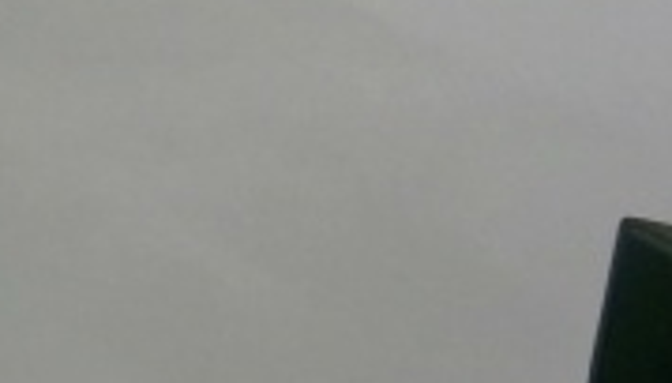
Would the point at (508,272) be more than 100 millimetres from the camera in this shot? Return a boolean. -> True
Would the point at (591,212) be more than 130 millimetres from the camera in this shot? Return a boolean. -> True
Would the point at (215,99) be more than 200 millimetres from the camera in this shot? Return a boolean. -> True
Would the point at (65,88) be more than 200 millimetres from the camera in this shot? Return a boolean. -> True
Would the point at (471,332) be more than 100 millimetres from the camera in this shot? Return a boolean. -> True
